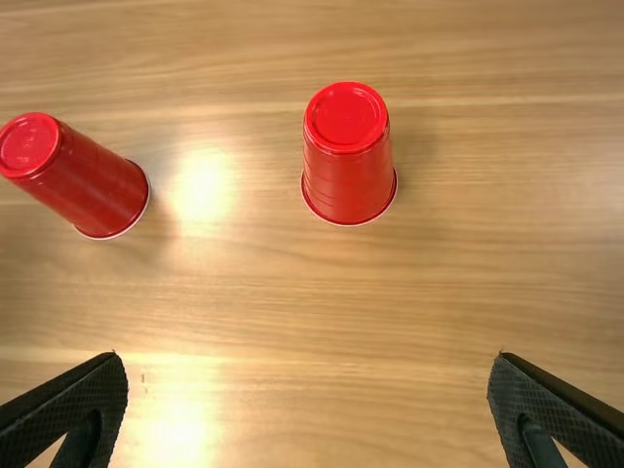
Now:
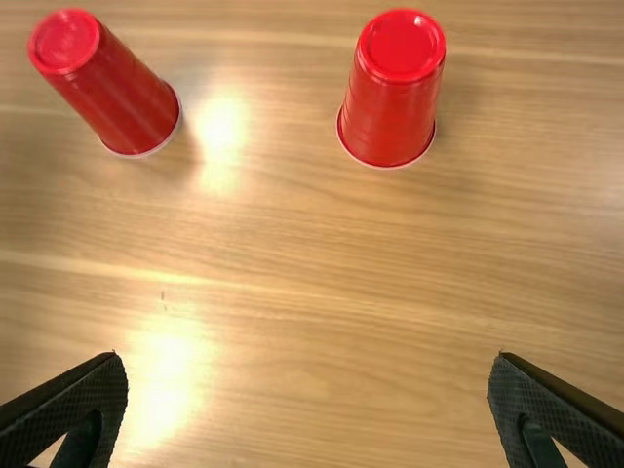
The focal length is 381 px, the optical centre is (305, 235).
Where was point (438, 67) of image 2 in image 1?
[384, 132]
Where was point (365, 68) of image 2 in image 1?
[314, 143]
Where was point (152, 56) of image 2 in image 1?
[119, 137]
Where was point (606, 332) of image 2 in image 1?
[593, 371]
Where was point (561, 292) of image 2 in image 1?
[541, 332]
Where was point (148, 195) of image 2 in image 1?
[123, 275]
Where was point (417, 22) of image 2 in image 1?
[358, 94]
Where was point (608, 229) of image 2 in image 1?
[578, 263]
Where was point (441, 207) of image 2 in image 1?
[411, 258]
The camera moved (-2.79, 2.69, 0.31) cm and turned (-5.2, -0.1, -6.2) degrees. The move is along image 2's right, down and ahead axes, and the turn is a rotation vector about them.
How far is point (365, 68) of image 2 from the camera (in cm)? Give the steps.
In image 1: (314, 143)
Lens distortion: small
Corrected for the turn = (314, 143) rotated by (5.2, 0.1, 6.2) degrees = (327, 107)
Shift in y = 107 − 68 = 39 px
Pixels from centre = 107 − 235 = -128 px
Depth = (focal length × move down − pixels from centre × move ahead) ÷ shift = (381 × 2.69 − (-128) × 0.31) ÷ 39 = (1024.89 − (-39.68)) ÷ 39 = 1064.57 ÷ 39 = 27.3 cm
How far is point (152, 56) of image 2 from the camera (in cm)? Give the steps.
In image 1: (119, 137)
Lens distortion: small
Corrected for the turn = (119, 137) rotated by (5.2, 0.1, 6.2) degrees = (128, 79)
Shift in x = 128 − 152 = -24 px
Pixels from centre = 128 − 305 = -177 px
Depth = (focal length × move right − pixels from centre × move ahead) ÷ shift = (381 × (-2.79) − (-177) × 0.31) ÷ (-24) = (-1062.99 − (-54.87)) ÷ (-24) = -1008.12 ÷ (-24) = 42.0 cm
